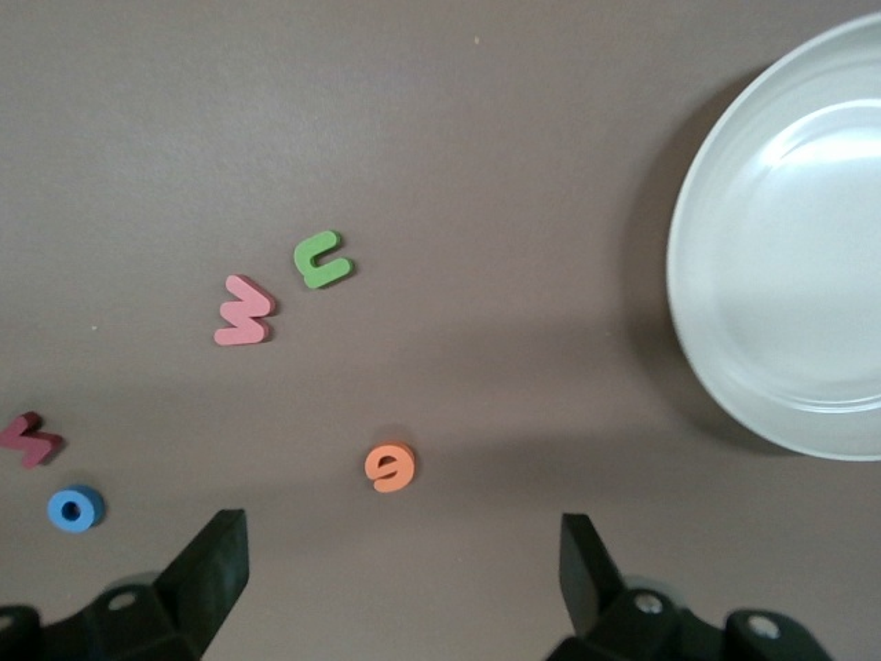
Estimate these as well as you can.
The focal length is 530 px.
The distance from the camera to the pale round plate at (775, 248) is 25.5 cm.
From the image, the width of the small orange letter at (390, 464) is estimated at 2.6 cm.
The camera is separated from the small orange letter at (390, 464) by 28.0 cm.
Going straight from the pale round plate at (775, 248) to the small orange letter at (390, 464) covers 21.9 cm.
